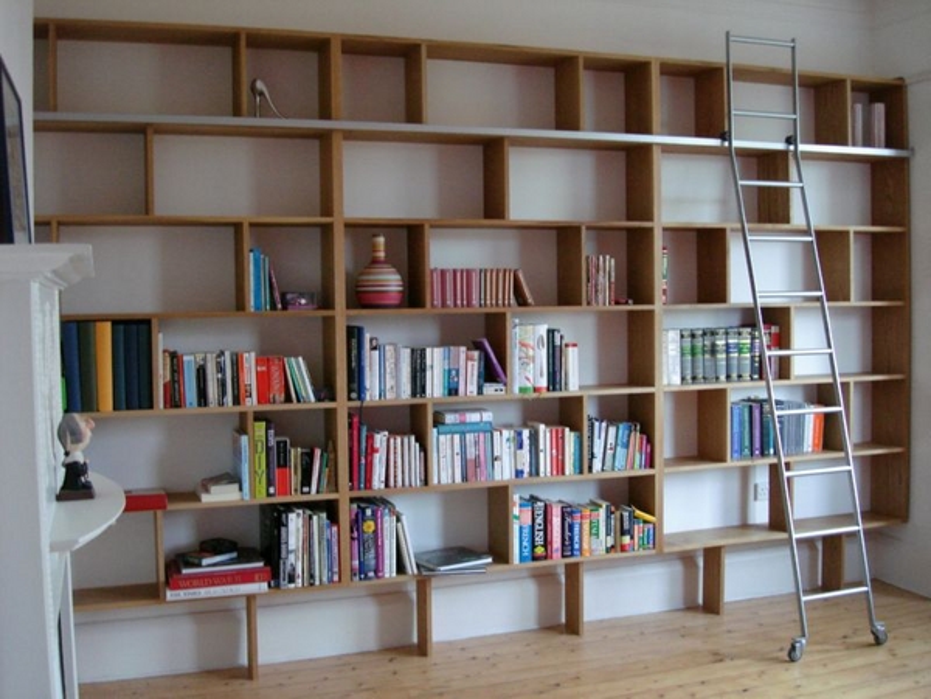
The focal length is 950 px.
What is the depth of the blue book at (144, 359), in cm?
366.4
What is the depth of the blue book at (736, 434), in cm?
448.8
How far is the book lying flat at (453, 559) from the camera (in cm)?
408.2
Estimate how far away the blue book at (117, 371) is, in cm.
363.1
